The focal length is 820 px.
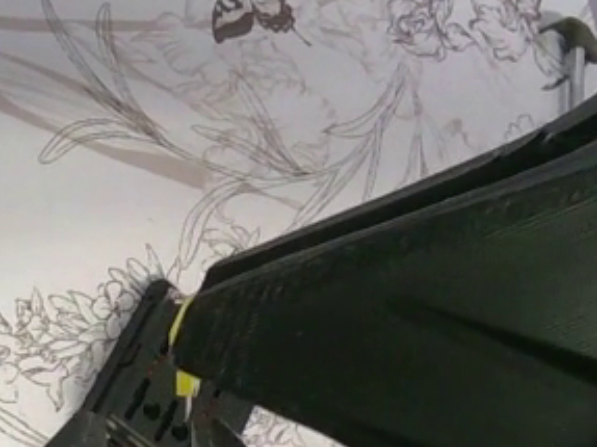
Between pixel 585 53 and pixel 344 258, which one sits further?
pixel 585 53

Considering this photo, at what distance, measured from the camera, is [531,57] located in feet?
2.012

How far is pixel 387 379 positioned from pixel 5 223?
211mm

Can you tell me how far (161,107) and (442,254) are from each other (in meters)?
0.261

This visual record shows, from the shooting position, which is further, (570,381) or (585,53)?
(585,53)

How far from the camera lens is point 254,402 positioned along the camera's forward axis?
0.134 m

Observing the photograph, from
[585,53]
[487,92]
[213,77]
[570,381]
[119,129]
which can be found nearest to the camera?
[570,381]

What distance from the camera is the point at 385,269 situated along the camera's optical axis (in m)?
0.128

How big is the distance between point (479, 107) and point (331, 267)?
0.443 m

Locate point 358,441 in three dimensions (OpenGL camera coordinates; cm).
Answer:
(1.0, -3.4, -12.9)

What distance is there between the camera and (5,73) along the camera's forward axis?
0.317m

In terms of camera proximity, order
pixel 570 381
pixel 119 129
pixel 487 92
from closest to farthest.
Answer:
pixel 570 381 → pixel 119 129 → pixel 487 92

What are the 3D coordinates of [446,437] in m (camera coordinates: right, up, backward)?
(0.023, -0.034, -0.132)

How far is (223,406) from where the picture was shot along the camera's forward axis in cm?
33.6

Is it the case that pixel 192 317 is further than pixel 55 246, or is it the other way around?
pixel 55 246

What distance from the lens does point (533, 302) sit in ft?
0.419

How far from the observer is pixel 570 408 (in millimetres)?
129

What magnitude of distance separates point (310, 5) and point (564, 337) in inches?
14.11

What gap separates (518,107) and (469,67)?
0.054 metres

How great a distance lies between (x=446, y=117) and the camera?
0.524m

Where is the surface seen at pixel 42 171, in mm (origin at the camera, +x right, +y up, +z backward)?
(-101, 21, -317)

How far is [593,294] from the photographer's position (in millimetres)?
127
